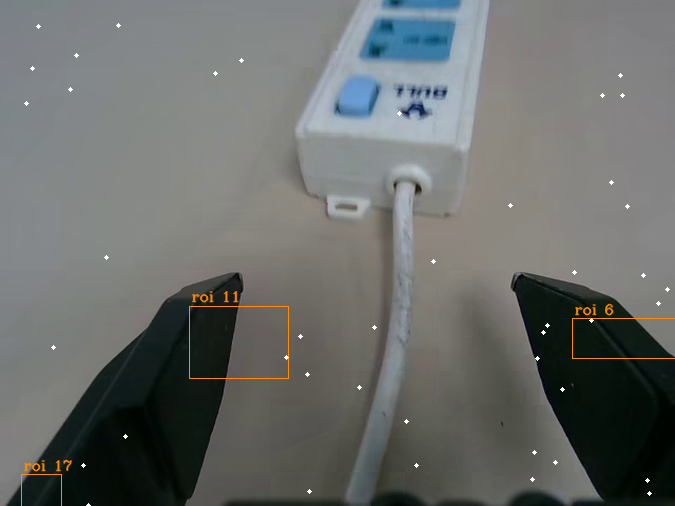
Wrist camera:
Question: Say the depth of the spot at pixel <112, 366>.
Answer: 6 cm

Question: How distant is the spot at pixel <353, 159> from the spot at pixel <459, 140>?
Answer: 3 cm

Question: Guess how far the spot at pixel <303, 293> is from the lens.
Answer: 13 cm

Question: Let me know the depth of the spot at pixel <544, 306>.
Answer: 9 cm

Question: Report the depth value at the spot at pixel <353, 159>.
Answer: 14 cm

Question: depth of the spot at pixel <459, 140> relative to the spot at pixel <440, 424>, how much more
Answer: 2 cm

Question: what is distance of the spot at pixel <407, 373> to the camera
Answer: 11 cm

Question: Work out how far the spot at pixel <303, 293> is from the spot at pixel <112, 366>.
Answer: 7 cm

